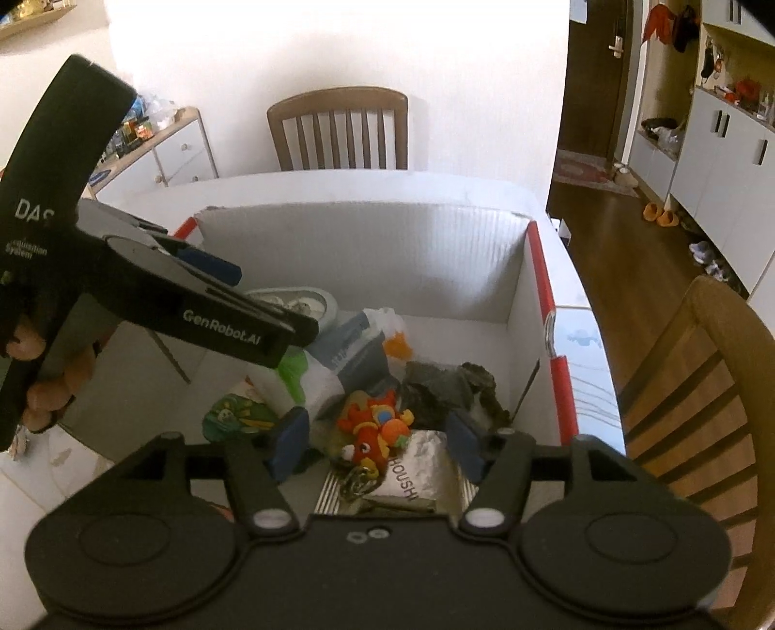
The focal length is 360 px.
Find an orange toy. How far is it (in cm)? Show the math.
Location: (378, 429)
Edges: (347, 409), (401, 448)
Size in pixels = sqrt((401 - 347)**2 + (448 - 409)**2) = 67 px
Actual size ~ 3.7 cm
Depth = focal length * actual size / size in pixels = 360 * 3.7 / 67 = 19.9 cm
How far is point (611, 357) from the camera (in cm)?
116.8
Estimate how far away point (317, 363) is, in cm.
20.9
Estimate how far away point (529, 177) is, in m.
1.162
